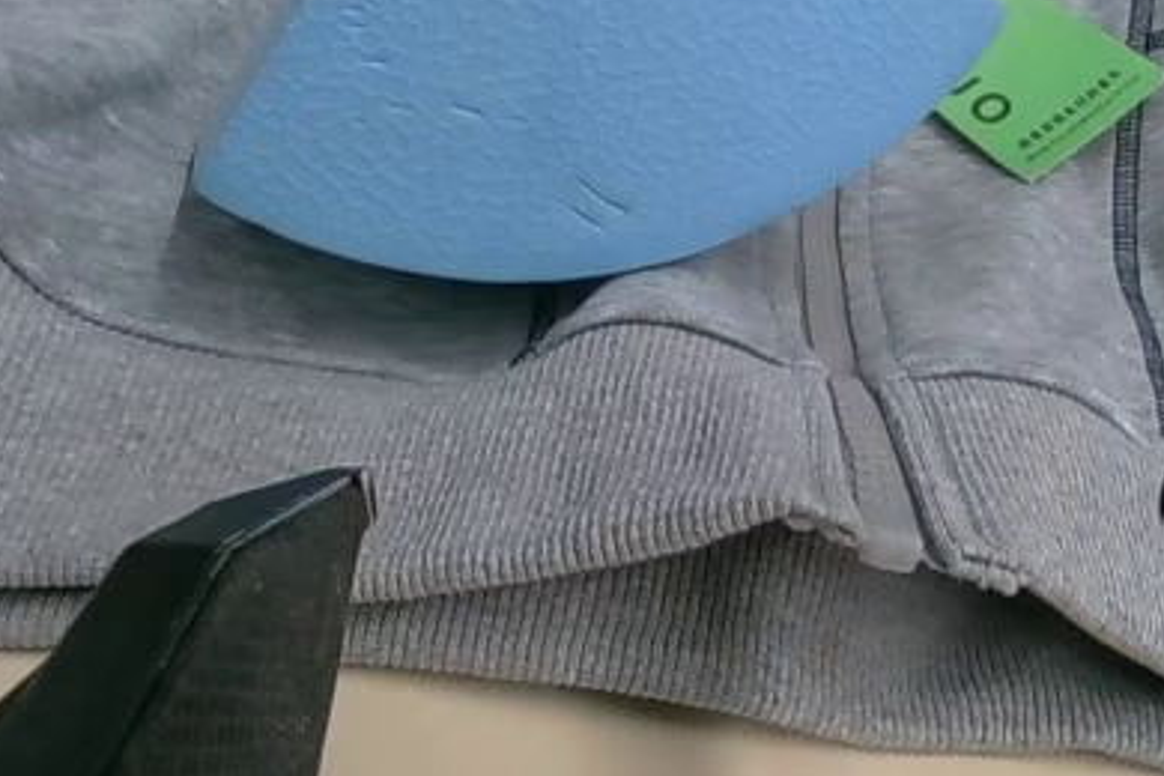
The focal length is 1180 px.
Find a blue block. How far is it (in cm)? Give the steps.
Pixel: (613, 99)
Endpoints: (208, 139), (996, 1)
Size in the image = √((996 - 208)² + (139 - 1)²) = 800 px
Actual size ≈ 10.9 cm
Depth = focal length · actual size / size in the image = 1180 · 10.9 / 800 = 16.1 cm
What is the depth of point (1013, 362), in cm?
17.7
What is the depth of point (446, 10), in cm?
15.0
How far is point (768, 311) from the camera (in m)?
0.173
